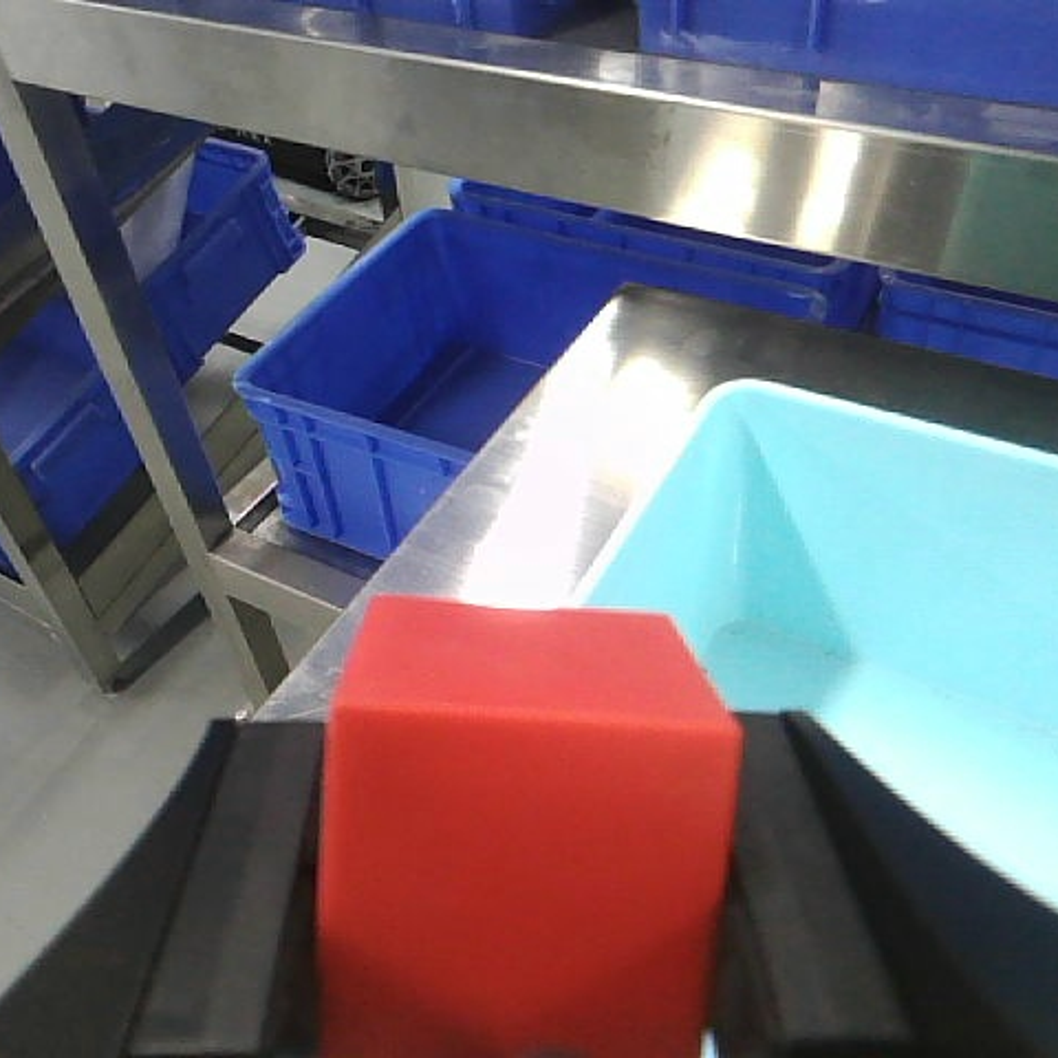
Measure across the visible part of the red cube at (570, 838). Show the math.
Real size ~ 3.4 cm
Endpoints: (321, 823), (730, 849)
Size in the image = sqrt((730 - 321)**2 + (849 - 823)**2) = 410 px
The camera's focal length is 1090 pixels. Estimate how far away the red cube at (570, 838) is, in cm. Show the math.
Distance = focal length * real size / size in the image = 1090 * 3.4 / 410 = 9.0 cm
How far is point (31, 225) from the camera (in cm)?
103.4
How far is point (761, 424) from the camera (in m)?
0.326
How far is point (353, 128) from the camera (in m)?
0.548
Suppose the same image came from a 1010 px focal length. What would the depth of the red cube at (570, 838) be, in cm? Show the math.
Distance = focal length * real size / size in the image = 1010 * 3.4 / 410 = 8.4 cm
